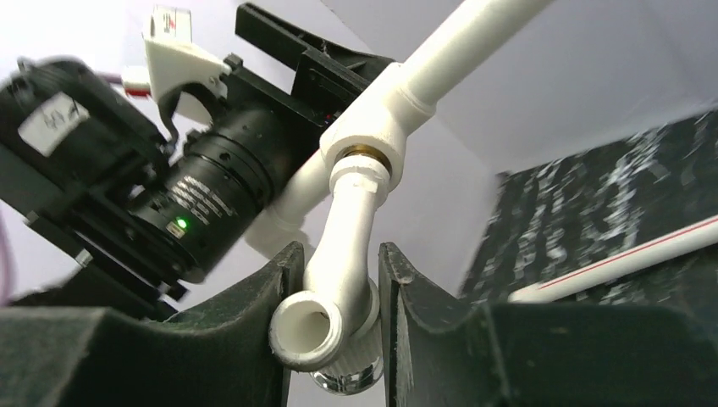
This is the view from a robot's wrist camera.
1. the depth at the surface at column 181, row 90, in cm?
23.5 centimetres
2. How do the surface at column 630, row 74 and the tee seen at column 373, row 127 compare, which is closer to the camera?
The tee seen at column 373, row 127
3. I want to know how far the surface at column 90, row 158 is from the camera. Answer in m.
0.166 metres
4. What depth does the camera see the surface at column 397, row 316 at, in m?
0.089 metres
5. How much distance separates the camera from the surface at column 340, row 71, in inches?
8.5 inches
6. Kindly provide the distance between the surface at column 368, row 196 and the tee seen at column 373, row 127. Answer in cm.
3.5 centimetres
